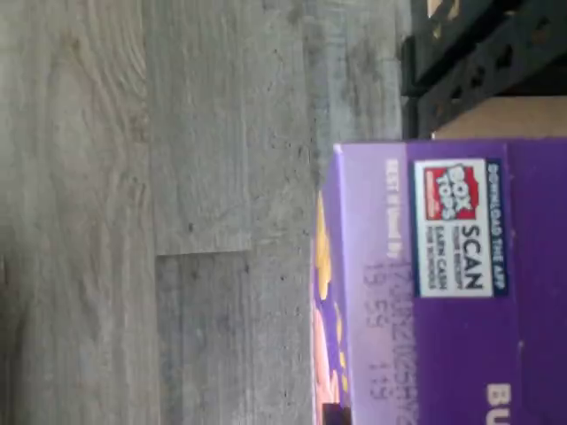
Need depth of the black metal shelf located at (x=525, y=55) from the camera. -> approx. 26.3 cm
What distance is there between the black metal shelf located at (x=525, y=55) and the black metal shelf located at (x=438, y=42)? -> approx. 14.4 cm
